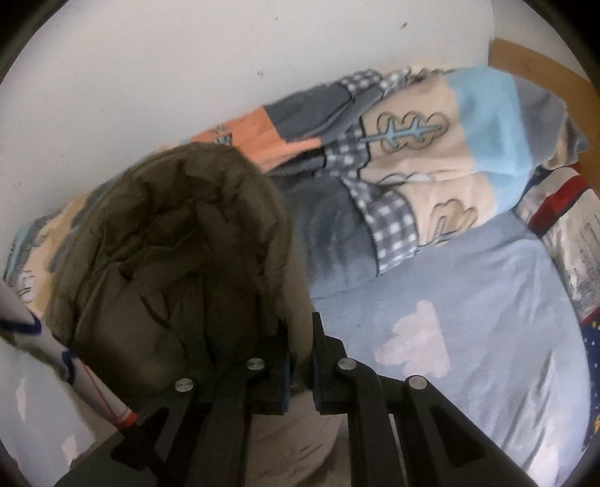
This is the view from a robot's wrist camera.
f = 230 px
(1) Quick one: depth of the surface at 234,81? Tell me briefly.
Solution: Approximately 458 mm.
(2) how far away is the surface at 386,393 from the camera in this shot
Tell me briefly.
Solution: The camera is 62 mm from the surface at 386,393.
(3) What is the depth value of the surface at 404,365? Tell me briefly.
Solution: I'd estimate 212 mm.
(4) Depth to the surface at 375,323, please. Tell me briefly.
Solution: Close to 246 mm.
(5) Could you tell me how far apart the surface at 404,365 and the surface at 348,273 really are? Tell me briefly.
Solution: That's roughly 122 mm.
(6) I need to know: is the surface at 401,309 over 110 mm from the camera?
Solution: yep
